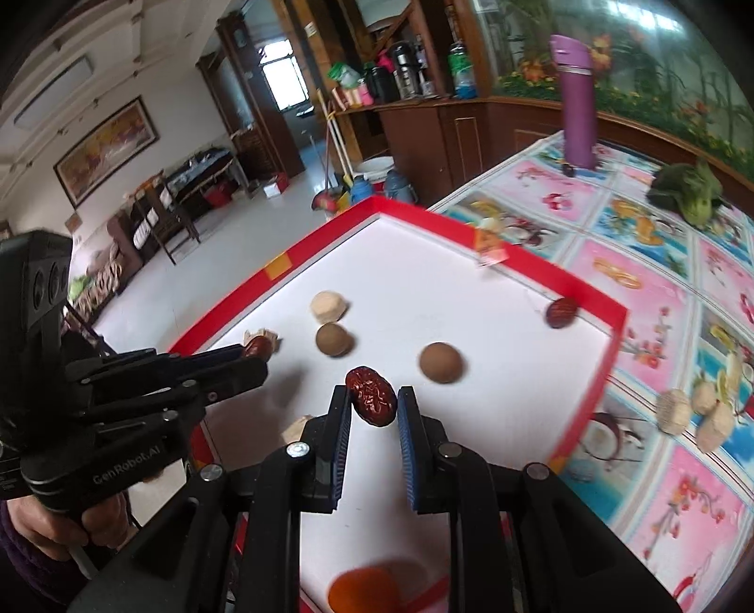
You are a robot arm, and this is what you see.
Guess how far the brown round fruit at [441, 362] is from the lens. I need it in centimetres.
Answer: 15.7 cm
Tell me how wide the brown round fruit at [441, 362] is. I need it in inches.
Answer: 1.0 in
